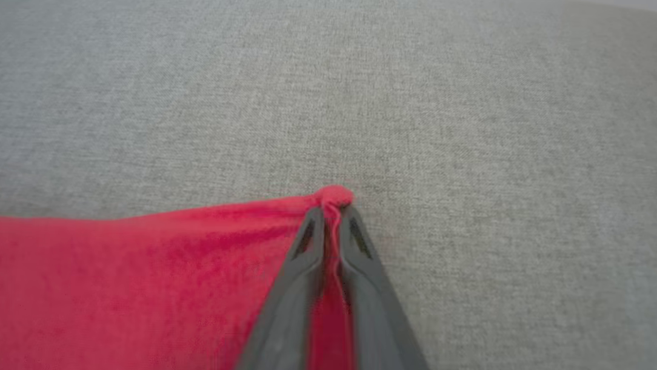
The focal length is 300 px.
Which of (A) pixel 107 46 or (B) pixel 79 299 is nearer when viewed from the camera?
(B) pixel 79 299

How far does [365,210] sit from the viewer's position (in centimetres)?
10.6

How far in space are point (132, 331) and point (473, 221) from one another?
4.59 inches

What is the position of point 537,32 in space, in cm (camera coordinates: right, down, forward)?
(11.6, -8.5, 16.2)

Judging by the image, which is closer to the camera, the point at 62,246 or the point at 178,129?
the point at 62,246

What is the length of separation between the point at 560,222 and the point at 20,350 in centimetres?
18.4

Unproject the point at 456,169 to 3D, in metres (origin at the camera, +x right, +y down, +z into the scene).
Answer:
(0.050, -0.006, 0.114)

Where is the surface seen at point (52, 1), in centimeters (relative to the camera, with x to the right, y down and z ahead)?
(-17.7, -11.8, 19.6)

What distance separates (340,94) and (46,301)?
13.1 cm

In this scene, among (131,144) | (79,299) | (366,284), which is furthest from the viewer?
(131,144)

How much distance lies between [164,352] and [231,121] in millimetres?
88

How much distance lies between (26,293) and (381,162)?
12.9 cm

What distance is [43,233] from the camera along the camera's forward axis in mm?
105

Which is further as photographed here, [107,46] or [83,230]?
[107,46]

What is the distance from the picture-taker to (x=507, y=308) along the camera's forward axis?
0.088m

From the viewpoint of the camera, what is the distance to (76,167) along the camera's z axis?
12.0cm

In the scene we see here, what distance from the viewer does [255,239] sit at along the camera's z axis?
4.02 inches

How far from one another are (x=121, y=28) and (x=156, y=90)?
0.062m

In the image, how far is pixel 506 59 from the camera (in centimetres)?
14.7

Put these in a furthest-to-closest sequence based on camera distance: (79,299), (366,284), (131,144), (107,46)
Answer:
(107,46) → (131,144) → (79,299) → (366,284)

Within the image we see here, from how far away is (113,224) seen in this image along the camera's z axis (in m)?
0.107

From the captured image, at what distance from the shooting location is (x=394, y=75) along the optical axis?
5.55 inches

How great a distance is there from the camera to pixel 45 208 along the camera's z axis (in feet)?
0.366
